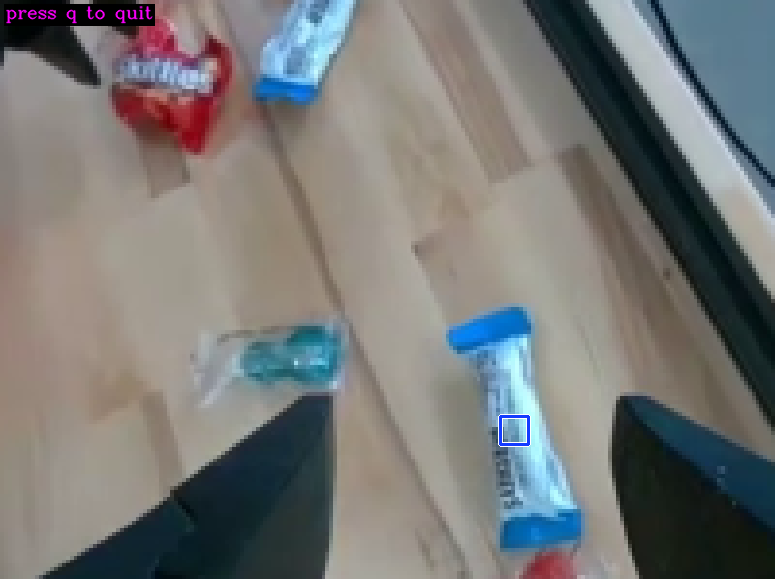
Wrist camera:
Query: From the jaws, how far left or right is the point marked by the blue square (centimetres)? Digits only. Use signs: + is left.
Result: -2.4
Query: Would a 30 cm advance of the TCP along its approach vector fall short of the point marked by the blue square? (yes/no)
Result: No.
